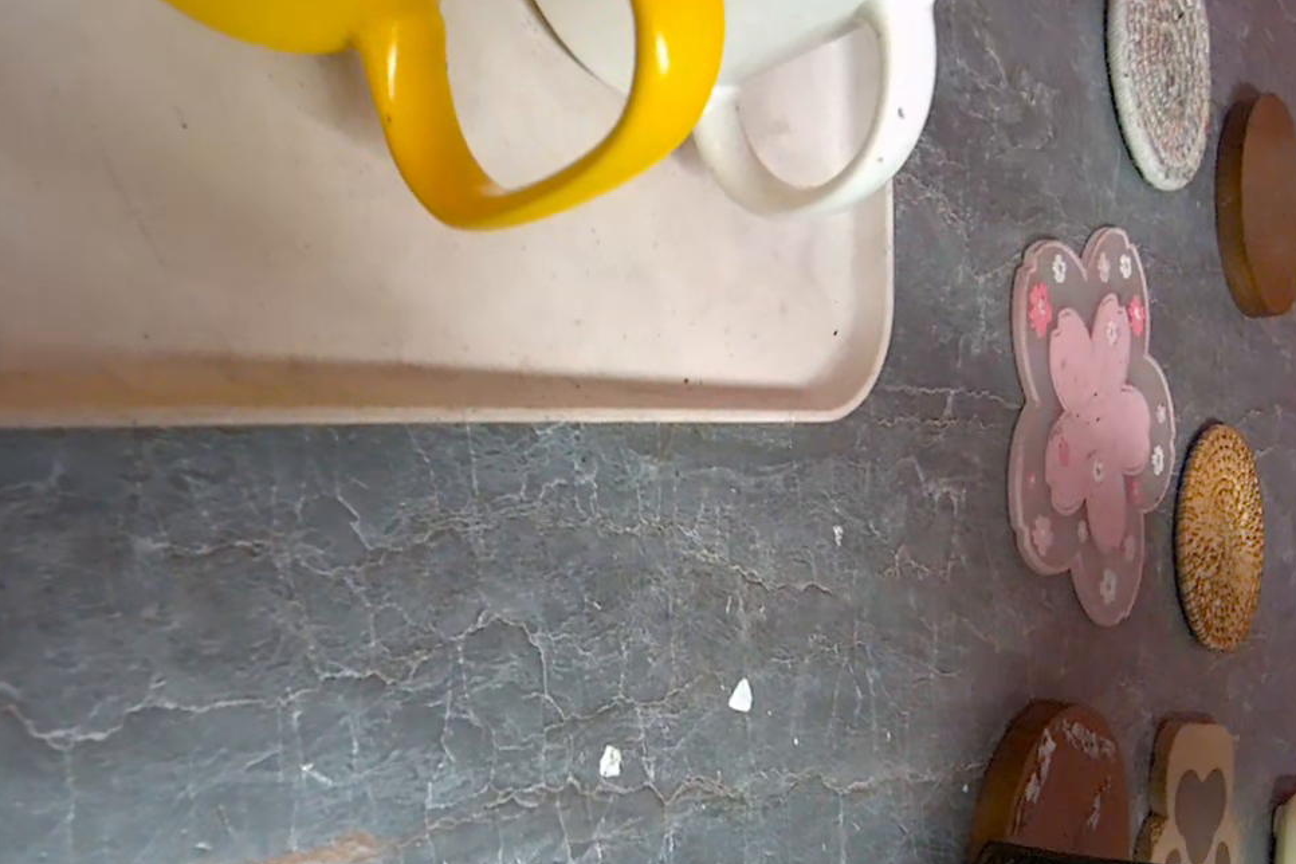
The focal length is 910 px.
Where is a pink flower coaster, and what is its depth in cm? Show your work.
Location: (1094, 443)
Opposite edges: (1090, 614), (1097, 231)
Apparent span = sqrt((1097 - 1090)^2 + (614 - 231)^2) = 383 px
Physical span: about 14.7 cm
Distance = focal length * physical span / apparent span = 910 * 14.7 / 383 = 34.9 cm
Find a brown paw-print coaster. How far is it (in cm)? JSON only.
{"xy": [1049, 801], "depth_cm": 33.2}
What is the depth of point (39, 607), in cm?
14.6
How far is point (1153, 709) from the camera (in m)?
0.42
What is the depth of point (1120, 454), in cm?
38.9
